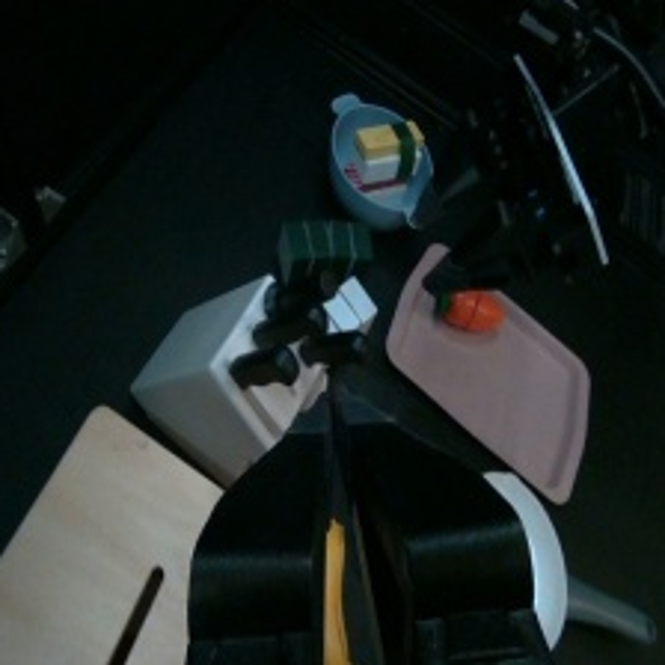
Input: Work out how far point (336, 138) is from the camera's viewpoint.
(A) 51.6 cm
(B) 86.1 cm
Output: (A) 51.6 cm
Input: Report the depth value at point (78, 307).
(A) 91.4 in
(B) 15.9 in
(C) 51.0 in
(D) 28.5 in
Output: (B) 15.9 in
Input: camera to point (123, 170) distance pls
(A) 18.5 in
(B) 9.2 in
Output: (A) 18.5 in
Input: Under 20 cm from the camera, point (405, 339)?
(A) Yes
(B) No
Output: (B) No
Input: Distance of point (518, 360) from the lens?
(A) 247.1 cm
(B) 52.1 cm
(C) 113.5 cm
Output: (B) 52.1 cm
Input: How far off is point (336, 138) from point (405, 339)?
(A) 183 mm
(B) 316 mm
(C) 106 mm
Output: (A) 183 mm
